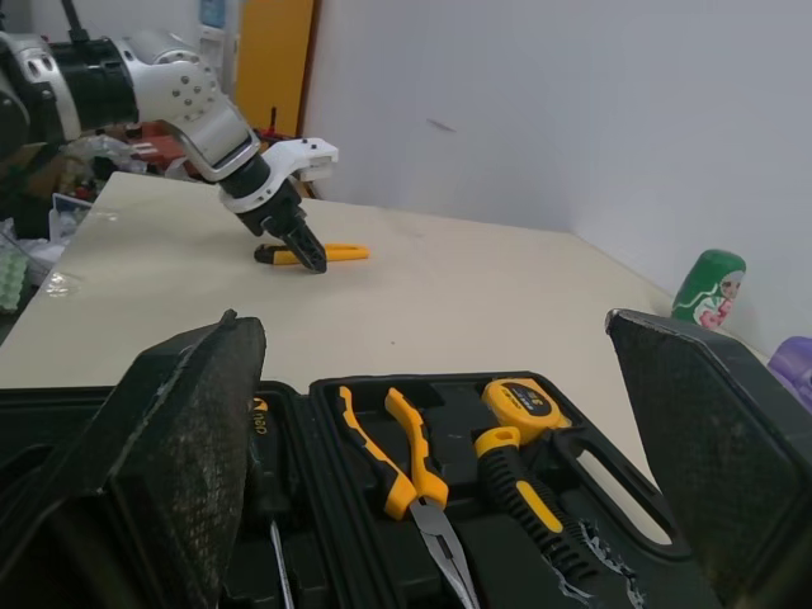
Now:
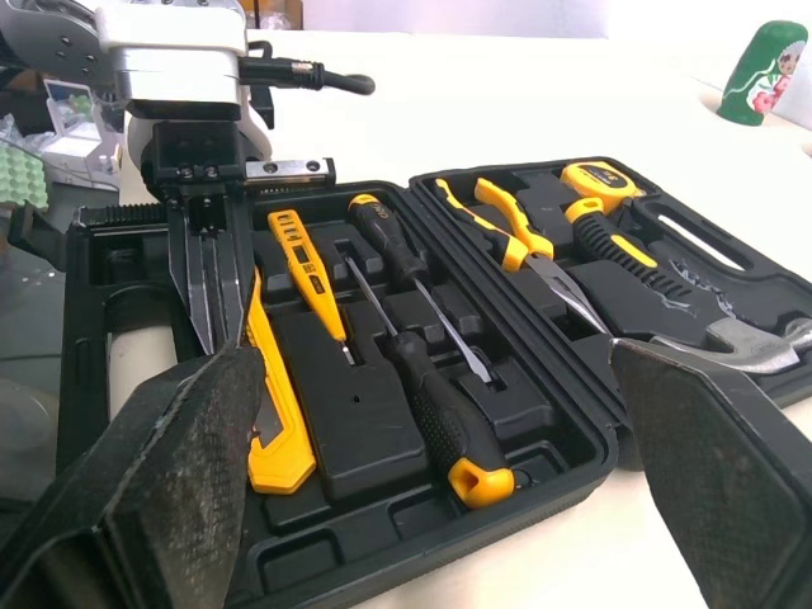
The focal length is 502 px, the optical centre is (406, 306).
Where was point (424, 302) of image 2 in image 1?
[269, 560]
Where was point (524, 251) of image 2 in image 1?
[411, 495]
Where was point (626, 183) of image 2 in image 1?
[550, 409]
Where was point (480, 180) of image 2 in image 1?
[391, 391]
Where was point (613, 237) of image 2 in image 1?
[519, 484]
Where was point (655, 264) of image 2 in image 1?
[560, 528]
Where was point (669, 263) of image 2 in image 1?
[578, 525]
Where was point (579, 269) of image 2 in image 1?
[469, 526]
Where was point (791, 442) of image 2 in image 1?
on the gripper
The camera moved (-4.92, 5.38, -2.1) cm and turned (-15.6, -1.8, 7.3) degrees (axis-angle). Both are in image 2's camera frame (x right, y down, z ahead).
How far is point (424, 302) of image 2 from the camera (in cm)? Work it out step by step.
Match in image 1: (269, 560)
Lens distortion: small
With the camera's turn undone = (269, 560) rotated by (15.6, 1.8, -7.3) degrees = (320, 417)
Shift in y = 417 - 302 = 115 px
Pixels from centre = 417 - 306 = 111 px
Depth = (focal length * move down - pixels from centre * move ahead) / shift = (502 * 5.38 - 111 * (-2.1)) / 115 = (2700.76 - (-233.1)) / 115 = 2933.86 / 115 = 25.5 cm
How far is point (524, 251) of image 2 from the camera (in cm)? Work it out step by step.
Match in image 1: (411, 495)
Lens distortion: small
With the camera's turn undone = (411, 495) rotated by (15.6, 1.8, -7.3) degrees = (440, 348)
Shift in y = 348 - 251 = 97 px
Pixels from centre = 348 - 306 = 42 px
Depth = (focal length * move down - pixels from centre * move ahead) / shift = (502 * 5.38 - 42 * (-2.1)) / 97 = (2700.76 - (-88.2)) / 97 = 2788.96 / 97 = 28.8 cm
